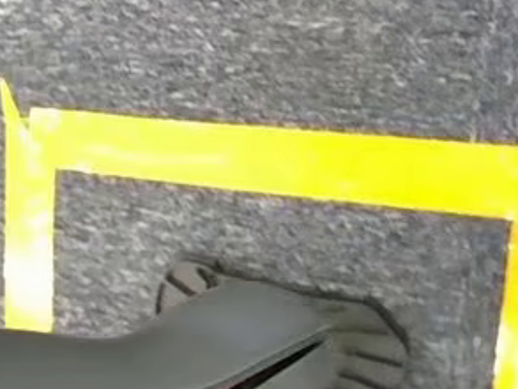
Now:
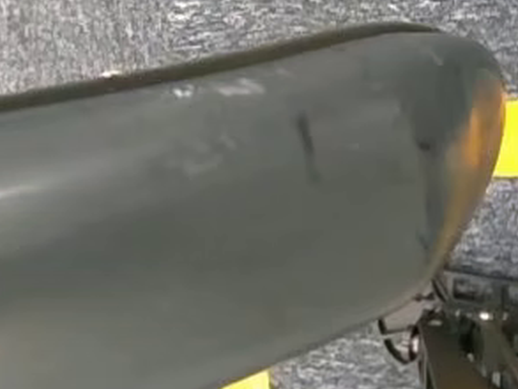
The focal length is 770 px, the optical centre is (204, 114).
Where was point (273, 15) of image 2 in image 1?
[89, 22]
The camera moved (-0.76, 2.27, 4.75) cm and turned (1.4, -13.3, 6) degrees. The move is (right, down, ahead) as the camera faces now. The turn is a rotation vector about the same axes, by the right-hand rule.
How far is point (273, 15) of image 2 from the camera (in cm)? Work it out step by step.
Same point in image 1: (89, 22)
Lens distortion: small
Corrected for the turn = (89, 22) rotated by (-1.4, 13.3, -6) degrees = (261, 45)
Disparity in y = 45 − 15 = 30 px
Pixels from centre = 45 − 114 = -69 px
Depth = (focal length × move down − pixels from centre × move ahead) / disparity = (770 × 2.27 − (-69) × 4.75) / 30 = (1747.9 − (-327.75)) / 30 = 2075.65 / 30 = 69.2 cm
